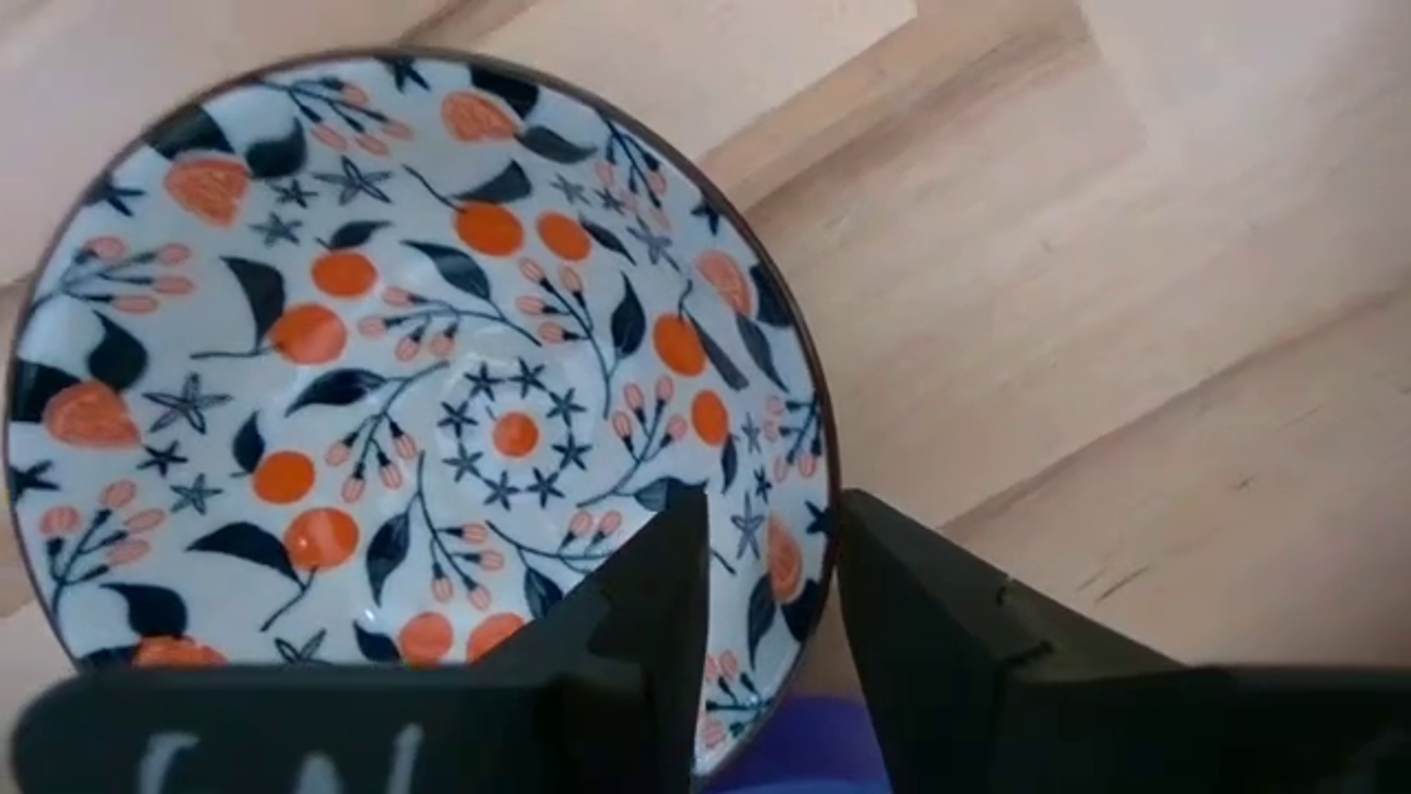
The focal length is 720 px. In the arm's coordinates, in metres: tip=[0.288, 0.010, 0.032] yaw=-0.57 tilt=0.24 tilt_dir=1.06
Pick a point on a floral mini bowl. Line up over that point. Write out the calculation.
Floral mini bowl: pixel (413, 323)
Going straight down, the gripper lands at: (777, 529)
Error right in the picture: about -0.067 m
Error up in the picture: about 0.032 m
Picture right, in the arm's axes = (cos(yaw), sin(yaw)) = (cos(-0.57), sin(-0.57)) = (0.842, -0.540)
Picture up, in the arm's axes = (-sin(yaw), cos(yaw)) = (0.540, 0.842)
Move = error right * picture right + error up * picture up = -0.067 * (0.842, -0.540) + 0.032 * (0.540, 0.842) = (-0.039, 0.063) m
New position = tip + move = (0.288, 0.010) + (-0.039, 0.063) = (0.249, 0.073) m
Length of the move = sqrt((-0.039)^2 + 0.063^2) = 0.074 m
Lined up before the move (within 0.02 m)? 0.074 >= 0.02, so no
